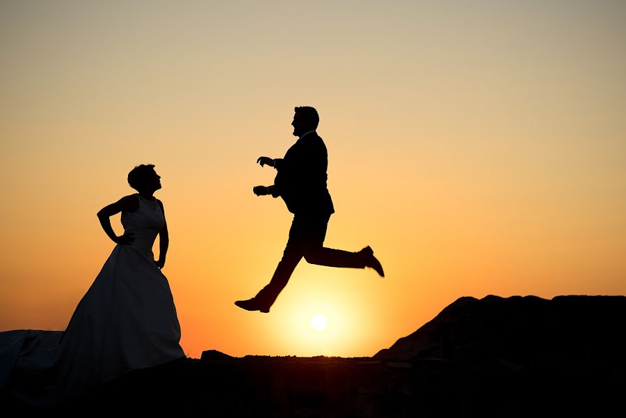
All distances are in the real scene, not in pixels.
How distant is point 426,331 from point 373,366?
729cm

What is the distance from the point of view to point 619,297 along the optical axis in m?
15.3

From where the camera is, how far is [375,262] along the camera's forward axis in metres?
9.17

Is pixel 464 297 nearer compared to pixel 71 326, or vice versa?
pixel 71 326

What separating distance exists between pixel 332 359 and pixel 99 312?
298cm

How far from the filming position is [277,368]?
8.28 meters

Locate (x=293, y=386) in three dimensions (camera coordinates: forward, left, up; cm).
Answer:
(813, 21, -197)

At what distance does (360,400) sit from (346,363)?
53cm

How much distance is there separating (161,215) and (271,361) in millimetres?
2517

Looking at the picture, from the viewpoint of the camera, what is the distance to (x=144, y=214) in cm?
954

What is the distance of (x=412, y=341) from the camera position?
1495 cm

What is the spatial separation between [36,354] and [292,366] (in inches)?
143

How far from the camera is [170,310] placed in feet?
31.8

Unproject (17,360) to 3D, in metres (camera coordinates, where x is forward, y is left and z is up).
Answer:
(9.45, 3.80, -1.94)

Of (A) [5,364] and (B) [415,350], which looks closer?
(A) [5,364]

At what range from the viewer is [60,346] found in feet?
30.5

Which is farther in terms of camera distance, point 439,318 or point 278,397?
point 439,318

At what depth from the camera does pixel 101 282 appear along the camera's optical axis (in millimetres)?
9391

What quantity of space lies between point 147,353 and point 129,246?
4.73ft

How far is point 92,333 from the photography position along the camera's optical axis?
30.0 ft

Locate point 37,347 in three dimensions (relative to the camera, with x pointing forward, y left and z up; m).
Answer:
(9.75, 3.66, -1.84)
